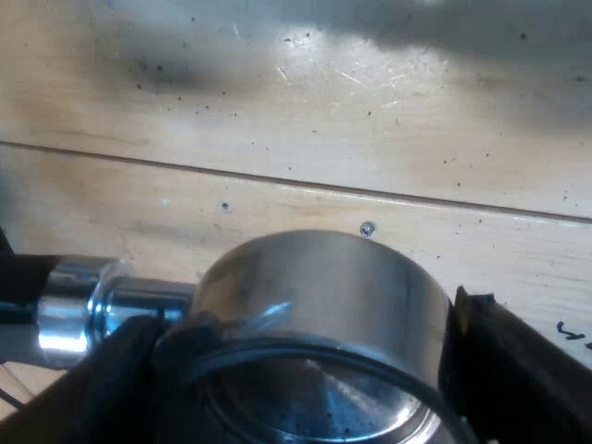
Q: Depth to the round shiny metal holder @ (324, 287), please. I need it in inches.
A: 3.8in.
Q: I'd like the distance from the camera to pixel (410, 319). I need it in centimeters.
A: 9.9cm.
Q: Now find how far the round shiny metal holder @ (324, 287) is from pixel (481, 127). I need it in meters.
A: 0.116m.
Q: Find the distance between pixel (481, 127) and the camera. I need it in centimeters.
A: 19.0cm.
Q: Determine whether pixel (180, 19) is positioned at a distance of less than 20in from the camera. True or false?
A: True.
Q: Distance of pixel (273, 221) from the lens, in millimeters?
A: 254mm.
